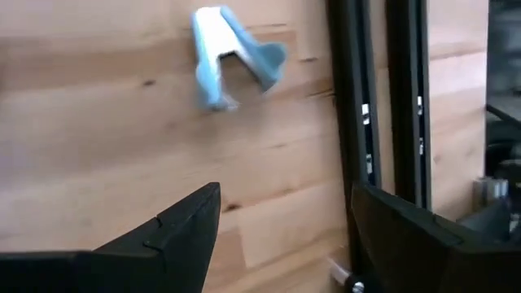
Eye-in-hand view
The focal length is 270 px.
Query: From the camera's perspective, is 'to the right of the black frame rail at (408, 45)' a wrong description of where the blue stapler remover at (221, 37) is?
Result: yes
Query: If the wrist camera were aimed at the black frame rail at (408, 45), which way should it pan to aim at the blue stapler remover at (221, 37), right or left?
Result: left
